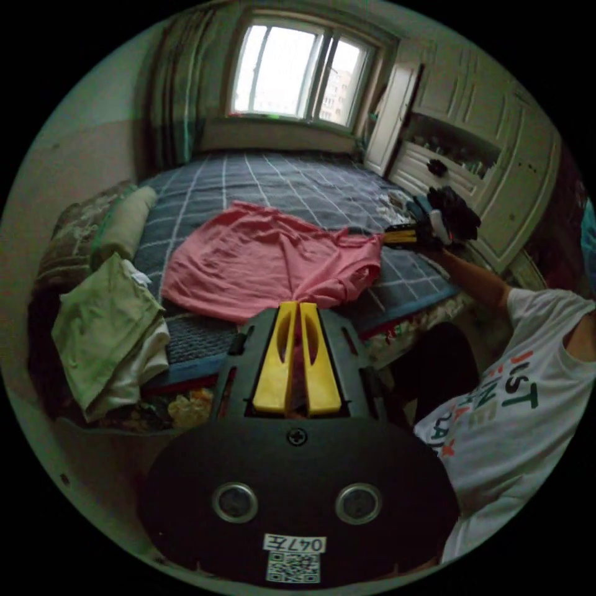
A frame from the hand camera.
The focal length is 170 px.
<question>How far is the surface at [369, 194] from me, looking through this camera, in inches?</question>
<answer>Around 41.0 in.</answer>
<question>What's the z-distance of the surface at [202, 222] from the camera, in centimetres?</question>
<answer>Approximately 52.4 cm.</answer>
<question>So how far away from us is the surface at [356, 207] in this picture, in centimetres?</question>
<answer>Depth: 84.9 cm.</answer>
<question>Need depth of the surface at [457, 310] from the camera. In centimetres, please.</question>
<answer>Depth: 56.3 cm.</answer>
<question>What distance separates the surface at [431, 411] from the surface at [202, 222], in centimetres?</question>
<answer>I get 90.0 cm.</answer>
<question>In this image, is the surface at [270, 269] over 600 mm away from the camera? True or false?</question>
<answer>False</answer>
